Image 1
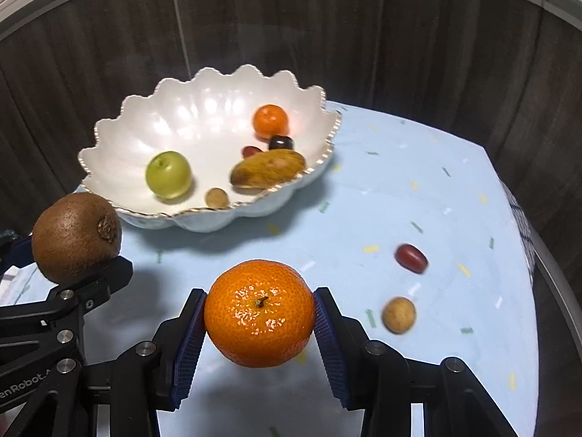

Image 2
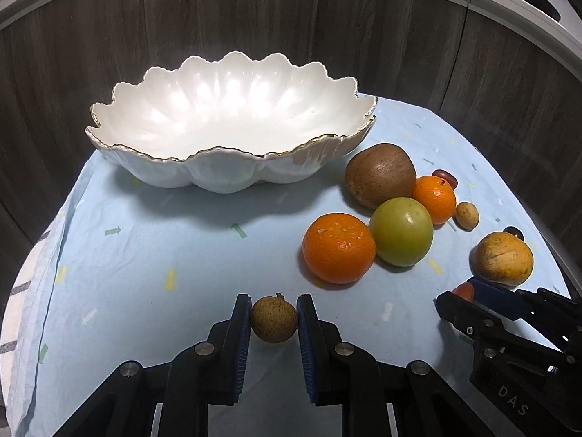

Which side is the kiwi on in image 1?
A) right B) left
B
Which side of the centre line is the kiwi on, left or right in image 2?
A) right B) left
A
